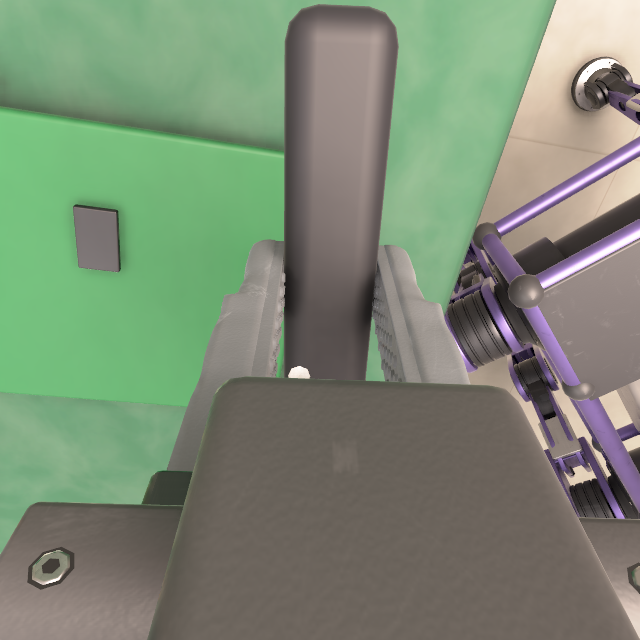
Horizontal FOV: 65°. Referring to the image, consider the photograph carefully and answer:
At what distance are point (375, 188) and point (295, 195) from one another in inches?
0.84

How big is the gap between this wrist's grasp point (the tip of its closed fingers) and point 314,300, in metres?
0.024

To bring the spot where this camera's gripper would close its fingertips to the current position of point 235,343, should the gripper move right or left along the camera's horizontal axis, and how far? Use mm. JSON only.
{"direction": "left", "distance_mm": 21}

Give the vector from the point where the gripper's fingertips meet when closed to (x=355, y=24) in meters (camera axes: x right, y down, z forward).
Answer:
(0.005, -0.050, -0.053)

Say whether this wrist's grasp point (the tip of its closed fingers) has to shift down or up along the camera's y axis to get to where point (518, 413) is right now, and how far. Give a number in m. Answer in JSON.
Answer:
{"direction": "down", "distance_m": 0.027}

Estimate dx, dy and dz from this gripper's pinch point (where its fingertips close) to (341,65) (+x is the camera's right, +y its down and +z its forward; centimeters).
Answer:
(0.2, -4.2, -5.0)

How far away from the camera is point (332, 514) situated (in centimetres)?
3.7

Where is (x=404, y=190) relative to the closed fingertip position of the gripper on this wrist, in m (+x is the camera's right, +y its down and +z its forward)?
(0.043, -0.053, 0.106)

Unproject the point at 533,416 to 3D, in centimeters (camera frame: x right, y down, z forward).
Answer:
(60.1, 27.2, 140.9)

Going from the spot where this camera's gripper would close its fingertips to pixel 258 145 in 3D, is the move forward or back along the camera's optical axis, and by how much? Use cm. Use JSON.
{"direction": "forward", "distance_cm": 9.4}

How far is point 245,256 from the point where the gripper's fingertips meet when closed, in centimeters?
12.6

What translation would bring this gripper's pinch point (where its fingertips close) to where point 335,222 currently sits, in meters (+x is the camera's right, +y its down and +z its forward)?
(0.001, -0.008, -0.031)

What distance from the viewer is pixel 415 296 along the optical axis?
133mm

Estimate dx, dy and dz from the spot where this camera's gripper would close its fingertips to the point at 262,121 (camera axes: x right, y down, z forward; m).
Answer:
(-0.032, -0.083, 0.087)

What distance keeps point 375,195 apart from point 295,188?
0.022 metres

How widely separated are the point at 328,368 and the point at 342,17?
0.096 metres

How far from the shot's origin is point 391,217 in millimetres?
282

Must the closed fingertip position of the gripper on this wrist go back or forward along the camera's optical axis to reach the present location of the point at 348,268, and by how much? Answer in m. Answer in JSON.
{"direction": "back", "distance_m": 0.025}

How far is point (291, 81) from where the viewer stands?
122mm

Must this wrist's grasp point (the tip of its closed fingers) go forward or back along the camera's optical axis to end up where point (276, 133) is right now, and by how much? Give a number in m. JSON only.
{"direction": "forward", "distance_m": 0.090}
